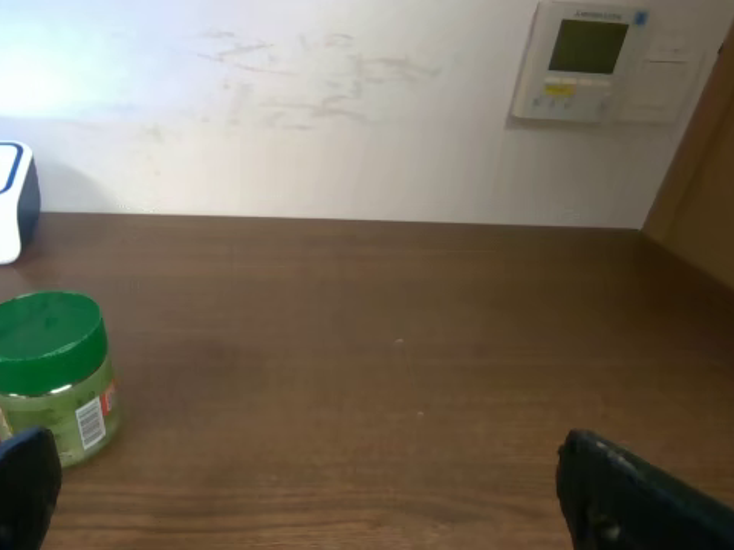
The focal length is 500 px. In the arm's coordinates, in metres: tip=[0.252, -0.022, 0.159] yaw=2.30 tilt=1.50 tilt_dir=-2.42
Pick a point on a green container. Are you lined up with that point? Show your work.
Green container: pixel (43, 368)
Going straight down, the gripper lands: below the image
Gap right in the image ≈ -0.125 m
Gap up in the image ≈ 0.126 m
Image right, in the arm's axes = (cos(yaw), sin(yaw)) = (cos(2.30), sin(2.30)) = (-0.666, 0.746)
Image up, in the arm's axes = (-sin(yaw), cos(yaw)) = (-0.746, -0.666)
Move = gap right × image right + gap up × image up = -0.125 × (-0.666, 0.746) + 0.126 × (-0.746, -0.666) = (-0.011, -0.177) m
New position = tip + move = (0.252, -0.022) + (-0.011, -0.177) = (0.241, -0.199) m
Distance to move = √((-0.011)² + (-0.177)²) = 0.177 m
Lined up (within 0.02 m)? 0.177 ≥ 0.02, so no
